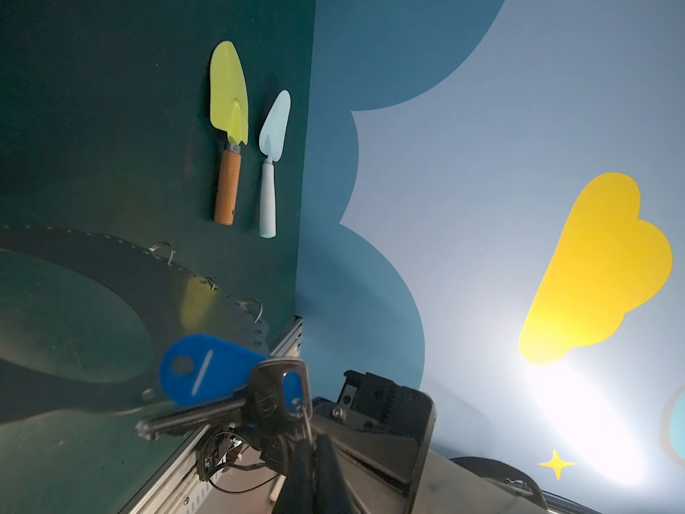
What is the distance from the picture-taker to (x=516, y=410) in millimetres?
672

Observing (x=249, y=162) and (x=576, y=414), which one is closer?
(x=249, y=162)

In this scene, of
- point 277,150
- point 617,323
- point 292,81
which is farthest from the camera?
point 617,323

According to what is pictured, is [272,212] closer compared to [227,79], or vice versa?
[227,79]

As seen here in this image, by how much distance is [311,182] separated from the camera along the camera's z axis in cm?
65.1

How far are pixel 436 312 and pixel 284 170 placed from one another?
0.43 m

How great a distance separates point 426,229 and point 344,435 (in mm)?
521

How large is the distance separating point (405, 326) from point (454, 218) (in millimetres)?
247

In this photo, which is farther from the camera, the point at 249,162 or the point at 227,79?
the point at 249,162

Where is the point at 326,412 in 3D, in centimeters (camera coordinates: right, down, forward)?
(-1.1, 9.9, 18.8)

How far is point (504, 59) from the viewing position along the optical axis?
549mm

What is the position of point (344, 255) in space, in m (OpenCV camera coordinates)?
(0.001, 0.001, 0.674)

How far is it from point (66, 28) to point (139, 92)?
0.179ft

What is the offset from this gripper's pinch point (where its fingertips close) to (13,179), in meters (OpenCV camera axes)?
(-0.188, -0.104, 0.069)

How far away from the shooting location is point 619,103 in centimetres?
53.3

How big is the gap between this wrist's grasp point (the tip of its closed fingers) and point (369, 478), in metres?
0.07

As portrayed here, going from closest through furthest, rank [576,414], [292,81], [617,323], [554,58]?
[292,81], [554,58], [617,323], [576,414]

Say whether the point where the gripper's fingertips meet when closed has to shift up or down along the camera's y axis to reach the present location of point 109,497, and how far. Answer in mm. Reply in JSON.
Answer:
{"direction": "down", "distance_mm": 162}

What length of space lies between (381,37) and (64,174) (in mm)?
564

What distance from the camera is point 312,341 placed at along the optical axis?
0.74m

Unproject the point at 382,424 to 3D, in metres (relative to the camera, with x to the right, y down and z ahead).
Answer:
(0.025, 0.099, 0.177)

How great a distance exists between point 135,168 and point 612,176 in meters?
0.71

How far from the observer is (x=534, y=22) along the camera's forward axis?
53.2 centimetres

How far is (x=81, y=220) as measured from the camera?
0.646ft

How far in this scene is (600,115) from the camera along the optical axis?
541 mm

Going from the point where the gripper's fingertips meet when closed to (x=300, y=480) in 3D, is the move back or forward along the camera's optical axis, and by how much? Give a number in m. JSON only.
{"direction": "back", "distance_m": 0.021}

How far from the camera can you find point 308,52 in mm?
541
